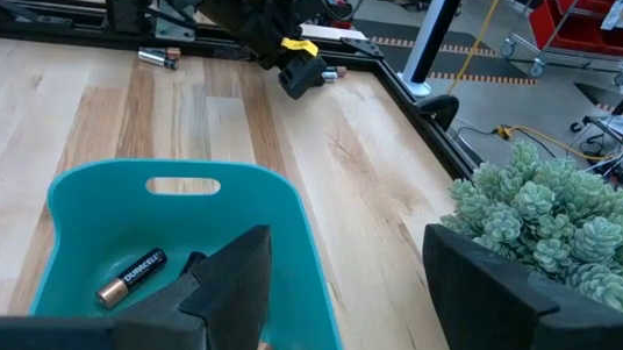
Q1. In this picture, how far from the camera is the point at (481, 235)?
A. 504 mm
B. 234 mm
A1. B

Q2. Is the point at (115, 91) set back farther from the camera than the point at (369, 13)?
A. Yes
B. No
A2. B

Q3. I'd like the distance from the camera to the point at (251, 152).
A. 394 mm
B. 798 mm
A3. A

Q4. Work out how far the point at (369, 13) is from the point at (251, 152).
A. 3821 mm
B. 942 mm
C. 1897 mm
A4. A

